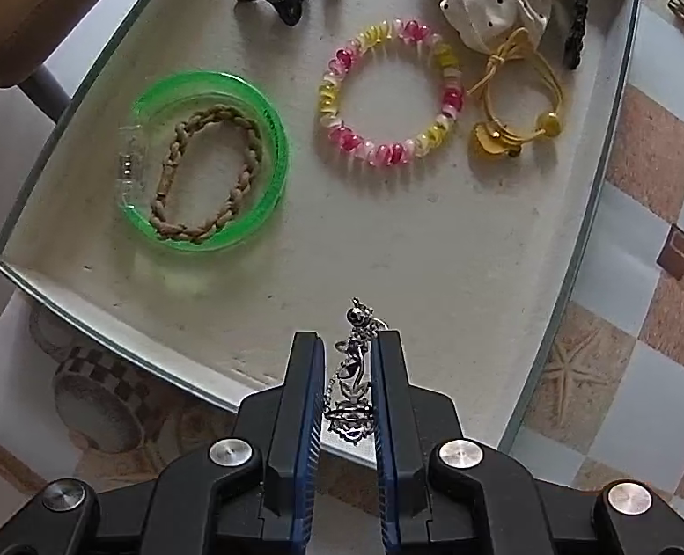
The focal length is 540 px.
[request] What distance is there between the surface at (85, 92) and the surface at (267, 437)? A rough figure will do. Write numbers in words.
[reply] one hundred sixty-eight millimetres
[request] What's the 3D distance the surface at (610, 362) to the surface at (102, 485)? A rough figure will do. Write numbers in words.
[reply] two hundred thirty-four millimetres
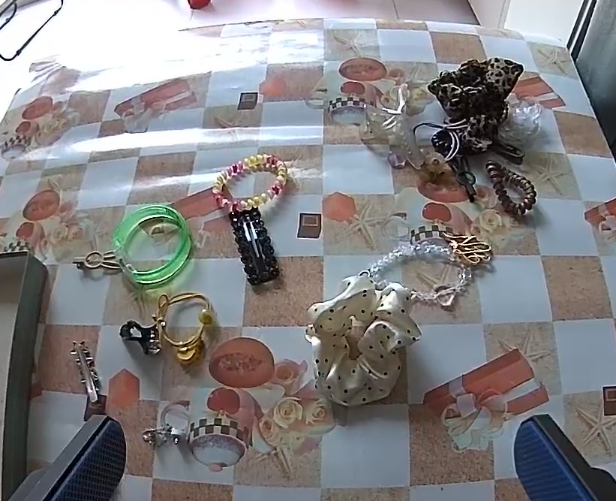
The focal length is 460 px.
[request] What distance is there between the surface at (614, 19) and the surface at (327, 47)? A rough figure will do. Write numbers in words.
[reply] three hundred fifty-five millimetres
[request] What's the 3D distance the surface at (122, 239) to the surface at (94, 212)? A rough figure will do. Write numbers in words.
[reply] fifty-six millimetres
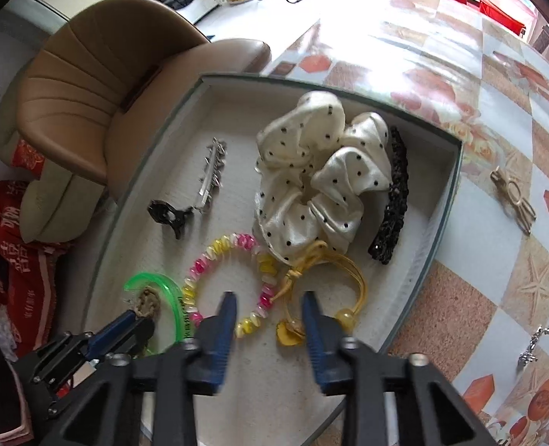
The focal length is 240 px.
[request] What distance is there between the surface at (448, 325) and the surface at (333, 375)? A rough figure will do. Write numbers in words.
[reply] ninety-seven millimetres
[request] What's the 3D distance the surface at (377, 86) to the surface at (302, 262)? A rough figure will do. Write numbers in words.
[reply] one hundred fifty-six millimetres
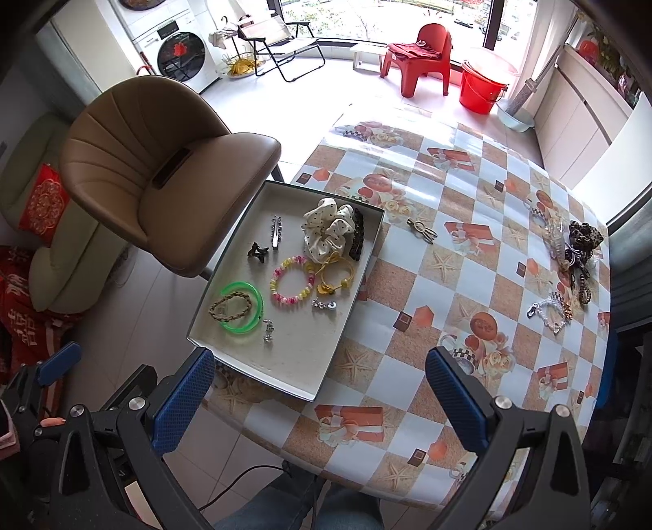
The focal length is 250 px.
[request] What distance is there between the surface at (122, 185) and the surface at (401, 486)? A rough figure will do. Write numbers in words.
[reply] one thousand thirty-two millimetres
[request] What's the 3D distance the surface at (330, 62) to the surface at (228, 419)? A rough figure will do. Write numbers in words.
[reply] two thousand three hundred eighty-three millimetres
